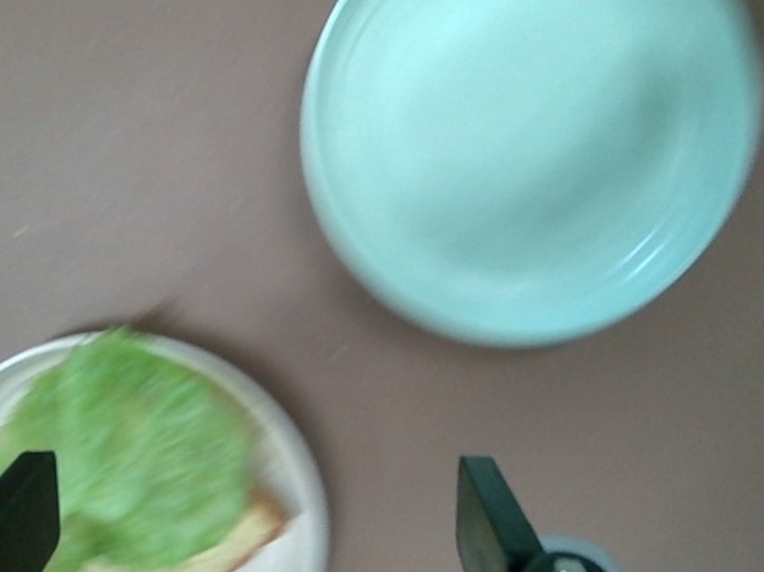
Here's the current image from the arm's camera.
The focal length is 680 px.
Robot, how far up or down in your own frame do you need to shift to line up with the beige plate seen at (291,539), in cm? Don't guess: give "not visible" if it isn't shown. 11.6 down
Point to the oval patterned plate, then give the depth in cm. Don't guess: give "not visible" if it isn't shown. not visible
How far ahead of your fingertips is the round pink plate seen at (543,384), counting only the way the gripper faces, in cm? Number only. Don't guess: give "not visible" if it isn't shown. not visible
